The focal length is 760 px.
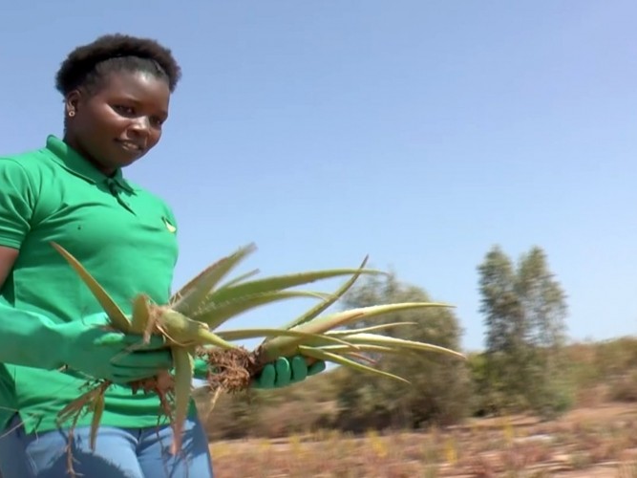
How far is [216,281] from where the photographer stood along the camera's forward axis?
1.32 m

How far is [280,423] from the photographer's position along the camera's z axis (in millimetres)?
15261

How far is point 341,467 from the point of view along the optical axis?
25.8ft

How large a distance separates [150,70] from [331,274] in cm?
84

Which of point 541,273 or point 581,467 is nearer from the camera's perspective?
point 581,467

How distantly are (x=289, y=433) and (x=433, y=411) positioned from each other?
281 centimetres

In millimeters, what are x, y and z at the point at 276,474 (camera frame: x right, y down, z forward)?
(-449, 2519, 8135)

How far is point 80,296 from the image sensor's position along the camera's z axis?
1.61 m

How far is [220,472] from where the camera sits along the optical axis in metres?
8.21

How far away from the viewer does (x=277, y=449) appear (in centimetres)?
1111

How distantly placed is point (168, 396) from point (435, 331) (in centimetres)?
1288

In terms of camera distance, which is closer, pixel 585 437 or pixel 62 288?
pixel 62 288

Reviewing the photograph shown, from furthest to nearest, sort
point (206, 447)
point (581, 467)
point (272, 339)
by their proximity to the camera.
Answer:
point (581, 467) → point (206, 447) → point (272, 339)

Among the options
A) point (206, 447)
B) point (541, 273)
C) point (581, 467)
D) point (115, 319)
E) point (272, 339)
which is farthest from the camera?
point (541, 273)

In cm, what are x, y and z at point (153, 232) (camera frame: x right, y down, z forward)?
(-39, -1, 182)

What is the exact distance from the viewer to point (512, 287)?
47.0 feet

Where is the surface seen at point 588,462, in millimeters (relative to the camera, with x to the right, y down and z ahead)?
(2570, 2121, 7215)

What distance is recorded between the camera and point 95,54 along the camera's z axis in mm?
1864

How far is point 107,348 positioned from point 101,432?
352 millimetres

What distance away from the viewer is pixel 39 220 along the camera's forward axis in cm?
158

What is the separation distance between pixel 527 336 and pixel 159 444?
525 inches

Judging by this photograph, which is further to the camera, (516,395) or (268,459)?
(516,395)

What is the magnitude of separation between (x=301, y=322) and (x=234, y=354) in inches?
5.9
